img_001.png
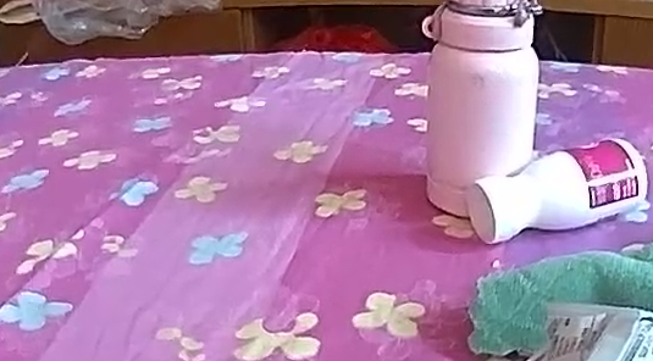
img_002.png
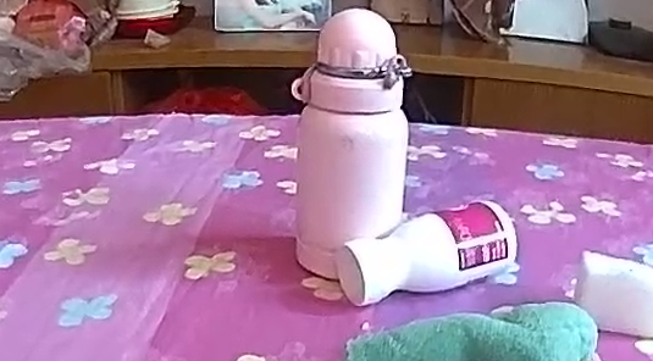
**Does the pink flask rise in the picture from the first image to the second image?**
No.

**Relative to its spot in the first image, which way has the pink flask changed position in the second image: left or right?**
Left.

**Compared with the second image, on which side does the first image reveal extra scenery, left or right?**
Left.

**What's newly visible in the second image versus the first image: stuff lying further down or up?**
Up.

